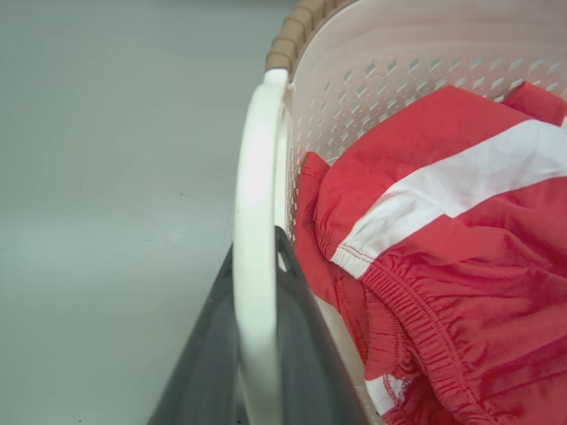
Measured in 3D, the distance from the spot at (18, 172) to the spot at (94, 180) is 0.099 meters.
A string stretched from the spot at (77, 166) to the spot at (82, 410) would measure 0.290 meters.
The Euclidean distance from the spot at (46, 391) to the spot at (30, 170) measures 0.267 meters.
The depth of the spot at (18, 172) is 0.326 meters.
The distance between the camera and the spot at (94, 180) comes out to 0.337 meters.
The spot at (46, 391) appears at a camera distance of 0.291 meters.
